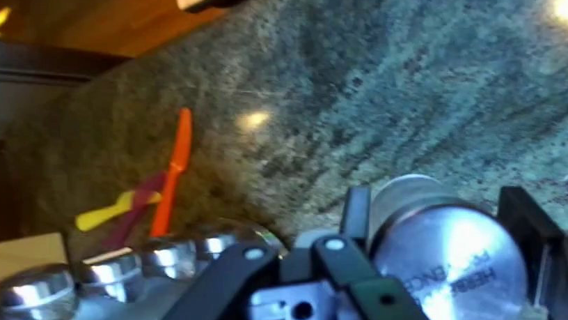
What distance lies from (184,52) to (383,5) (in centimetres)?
26.0

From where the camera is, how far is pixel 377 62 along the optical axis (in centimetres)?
47.2

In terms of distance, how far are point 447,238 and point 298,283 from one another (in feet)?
0.164

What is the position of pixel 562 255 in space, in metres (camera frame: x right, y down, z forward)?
(0.067, 0.023, 0.116)

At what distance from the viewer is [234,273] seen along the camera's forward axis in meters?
0.113

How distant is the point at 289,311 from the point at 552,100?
0.349 meters

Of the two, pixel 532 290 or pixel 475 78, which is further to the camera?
pixel 475 78

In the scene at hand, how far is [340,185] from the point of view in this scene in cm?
50.3

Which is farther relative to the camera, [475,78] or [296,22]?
[296,22]

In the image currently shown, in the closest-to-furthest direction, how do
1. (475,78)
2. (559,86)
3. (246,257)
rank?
(246,257), (559,86), (475,78)

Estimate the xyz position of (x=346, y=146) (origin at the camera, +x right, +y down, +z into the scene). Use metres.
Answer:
(0.062, -0.014, 0.496)

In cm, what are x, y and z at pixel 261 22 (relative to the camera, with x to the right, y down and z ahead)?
(-2.3, -14.6, 55.0)

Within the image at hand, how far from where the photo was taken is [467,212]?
5.58 inches

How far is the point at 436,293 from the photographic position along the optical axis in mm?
142

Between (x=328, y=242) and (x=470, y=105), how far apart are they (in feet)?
1.108

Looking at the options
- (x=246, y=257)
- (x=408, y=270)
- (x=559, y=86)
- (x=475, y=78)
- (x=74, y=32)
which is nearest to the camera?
(x=246, y=257)

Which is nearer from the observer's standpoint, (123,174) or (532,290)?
(532,290)

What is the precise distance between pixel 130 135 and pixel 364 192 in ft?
1.896

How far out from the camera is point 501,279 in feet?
0.451

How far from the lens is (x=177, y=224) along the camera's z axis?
647 millimetres

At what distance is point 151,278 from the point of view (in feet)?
1.431

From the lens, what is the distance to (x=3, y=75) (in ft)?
3.098

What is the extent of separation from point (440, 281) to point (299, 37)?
0.414 metres
